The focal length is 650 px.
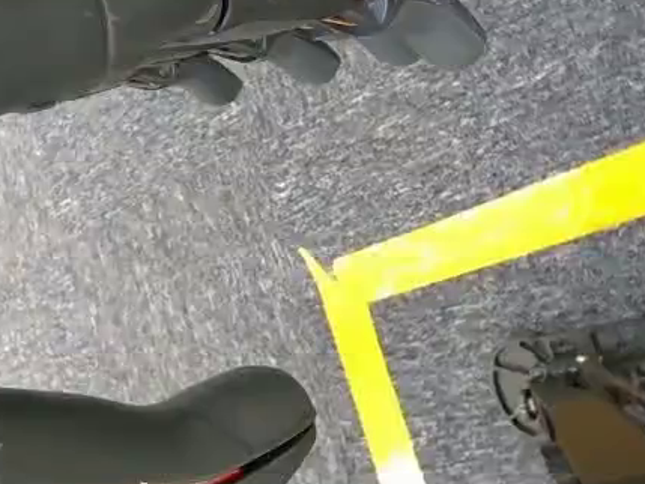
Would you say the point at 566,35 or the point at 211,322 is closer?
the point at 566,35

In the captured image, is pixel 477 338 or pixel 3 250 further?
pixel 3 250

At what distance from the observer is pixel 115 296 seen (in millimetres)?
1013

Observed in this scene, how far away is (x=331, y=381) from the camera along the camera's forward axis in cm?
78.5

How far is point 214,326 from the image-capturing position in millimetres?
891

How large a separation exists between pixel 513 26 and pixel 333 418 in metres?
0.488

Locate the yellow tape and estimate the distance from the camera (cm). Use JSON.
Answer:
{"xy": [599, 202], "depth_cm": 58.1}

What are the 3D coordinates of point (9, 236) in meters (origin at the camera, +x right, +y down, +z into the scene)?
(-0.577, -0.010, 1.177)

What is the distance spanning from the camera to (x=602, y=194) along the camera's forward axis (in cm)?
57.8

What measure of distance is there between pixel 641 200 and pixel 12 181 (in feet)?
3.363

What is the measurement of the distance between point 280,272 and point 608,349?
38.6 centimetres

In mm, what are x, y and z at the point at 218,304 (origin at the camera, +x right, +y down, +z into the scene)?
(-141, 84, 881)

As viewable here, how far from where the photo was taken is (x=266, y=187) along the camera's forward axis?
805 millimetres

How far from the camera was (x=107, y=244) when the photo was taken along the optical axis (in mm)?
1010

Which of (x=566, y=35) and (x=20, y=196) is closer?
(x=566, y=35)

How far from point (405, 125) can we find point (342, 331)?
0.825 ft

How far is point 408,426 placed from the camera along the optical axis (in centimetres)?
73.0

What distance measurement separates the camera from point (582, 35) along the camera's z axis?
569 mm
